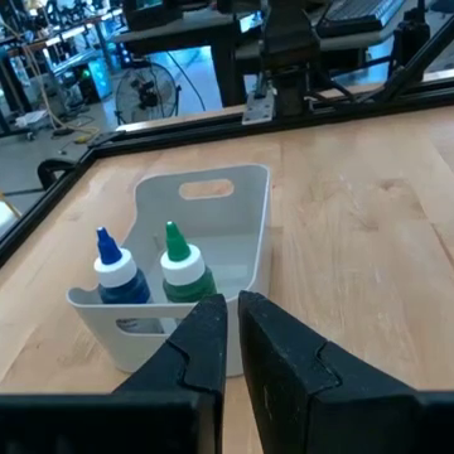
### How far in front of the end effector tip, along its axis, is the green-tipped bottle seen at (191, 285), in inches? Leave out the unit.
6

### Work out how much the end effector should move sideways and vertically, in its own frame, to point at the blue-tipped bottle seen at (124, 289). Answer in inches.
2 to the left, 3 down

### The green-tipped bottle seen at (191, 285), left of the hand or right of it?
left

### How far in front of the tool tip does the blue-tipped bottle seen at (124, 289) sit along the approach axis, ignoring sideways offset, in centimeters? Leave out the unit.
15

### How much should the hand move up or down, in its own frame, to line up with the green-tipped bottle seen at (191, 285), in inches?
3 down

